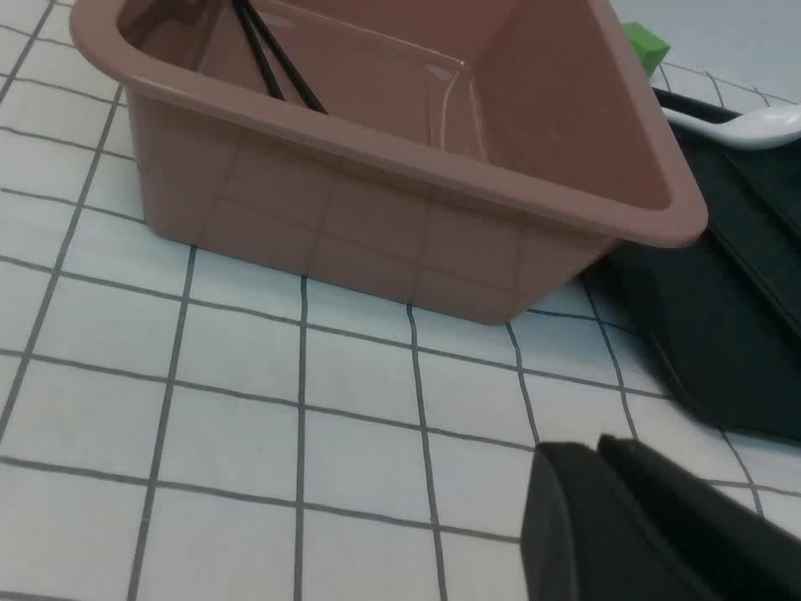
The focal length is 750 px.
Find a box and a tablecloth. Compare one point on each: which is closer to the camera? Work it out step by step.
Box: pixel (345, 226), depth ≈ 27.6 cm
Tablecloth: pixel (12, 376), depth ≈ 24.2 cm
Comparison: 24.2 < 27.6
Answer: tablecloth
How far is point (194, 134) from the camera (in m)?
0.245
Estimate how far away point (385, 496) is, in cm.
25.3
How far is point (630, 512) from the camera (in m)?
0.095
